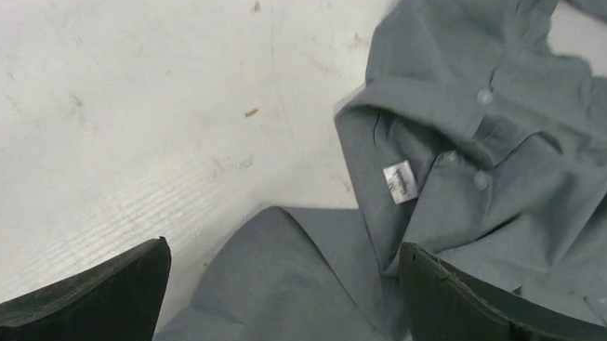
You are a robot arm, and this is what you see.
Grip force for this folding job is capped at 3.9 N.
1. Estimate how far from the lens the spot at (426, 115) is.
303 millimeters
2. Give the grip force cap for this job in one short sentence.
The grip force cap is 3.9 N.
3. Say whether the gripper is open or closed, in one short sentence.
The gripper is open.
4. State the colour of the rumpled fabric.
Dark grey
5. How far should you strafe to line up with the spot at (426, 115)?
Right 101 millimeters
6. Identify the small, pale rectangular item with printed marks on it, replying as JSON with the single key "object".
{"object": "label"}
